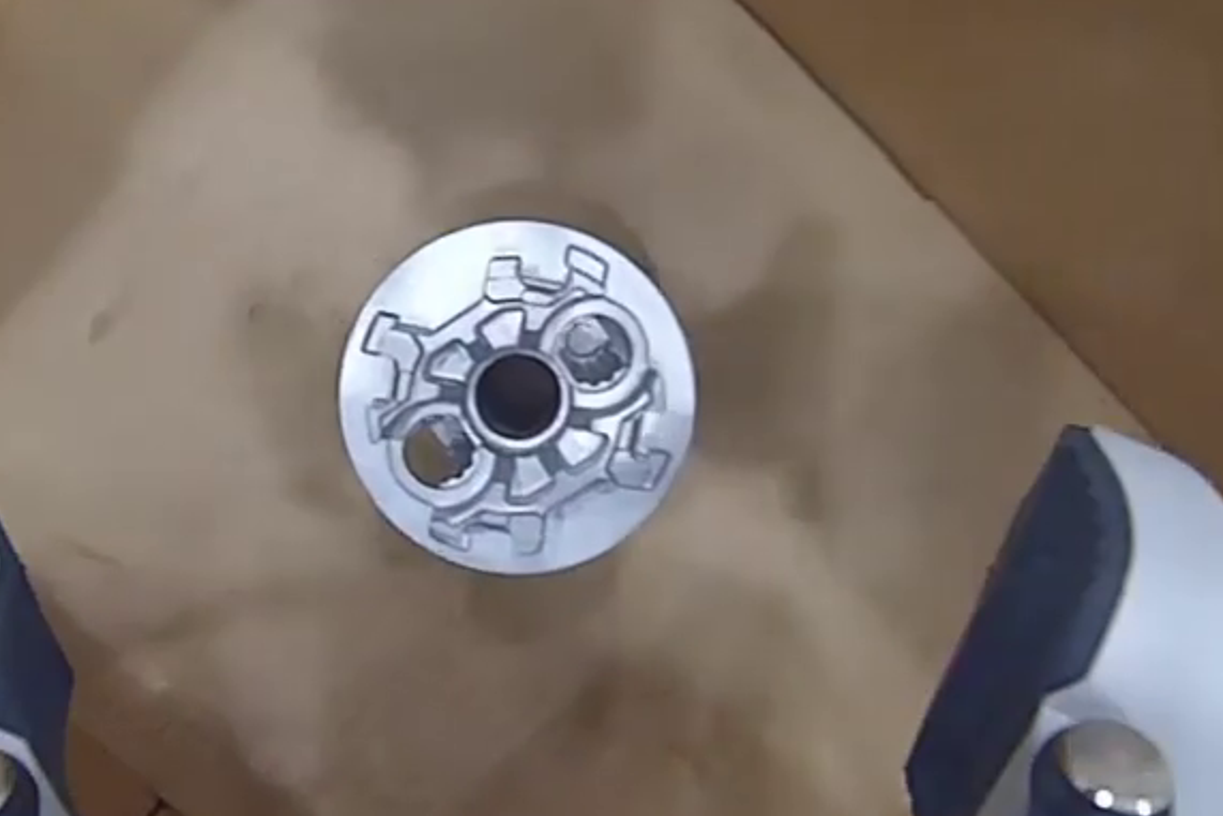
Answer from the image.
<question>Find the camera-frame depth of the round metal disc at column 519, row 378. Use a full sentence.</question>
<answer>The camera sees the round metal disc at column 519, row 378 at a depth of 17.1 centimetres.</answer>
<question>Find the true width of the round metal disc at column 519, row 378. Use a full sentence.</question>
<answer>The span of the round metal disc at column 519, row 378 from edge to edge is 5.9 centimetres.</answer>
